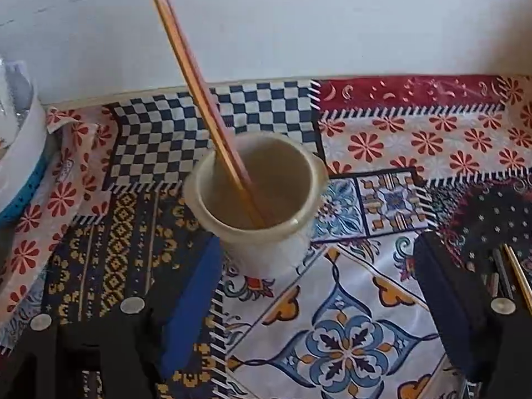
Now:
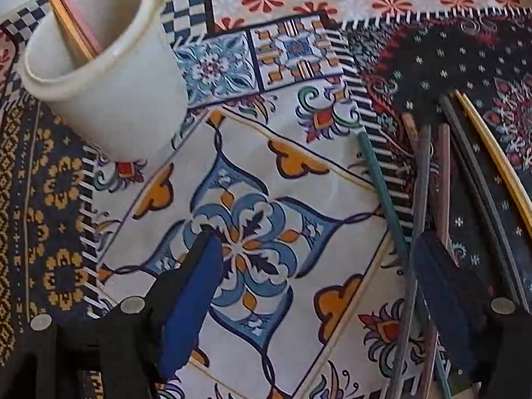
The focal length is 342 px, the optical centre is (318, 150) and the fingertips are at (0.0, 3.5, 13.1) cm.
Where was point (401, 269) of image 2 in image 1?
[455, 371]
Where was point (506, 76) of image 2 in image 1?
out of view
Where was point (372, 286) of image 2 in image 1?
[436, 382]
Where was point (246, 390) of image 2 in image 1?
out of view
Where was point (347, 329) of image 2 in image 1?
out of view
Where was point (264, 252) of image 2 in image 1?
[366, 357]
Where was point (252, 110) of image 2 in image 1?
[361, 251]
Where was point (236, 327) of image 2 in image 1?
out of view
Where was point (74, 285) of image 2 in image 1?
[201, 368]
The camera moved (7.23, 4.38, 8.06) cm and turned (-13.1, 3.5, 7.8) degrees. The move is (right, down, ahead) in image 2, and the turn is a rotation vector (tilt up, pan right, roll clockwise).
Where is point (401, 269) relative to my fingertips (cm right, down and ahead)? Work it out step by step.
Same point in image 1: (455, 371)
Lens distortion: too large to triangulate
Depth: about 18.5 cm
Right of the camera: about 4.8 cm
Down from the camera: about 6.9 cm
Offset = (right, down, depth) - fingertips = (4.8, 6.9, 18.5) - (0.0, 3.5, 13.1) = (4.8, 3.4, 5.4) cm
Between the fingers? no
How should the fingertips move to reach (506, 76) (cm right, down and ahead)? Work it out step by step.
Same point in image 1: out of view, so can't triangulate
Depth: about 25.5 cm
Right of the camera: about 16.1 cm
Down from the camera: about -6.3 cm
Offset = (right, down, depth) - fingertips = (16.1, -6.3, 25.5) - (0.0, 3.5, 13.1) = (16.1, -9.8, 12.4) cm
Between the fingers? no
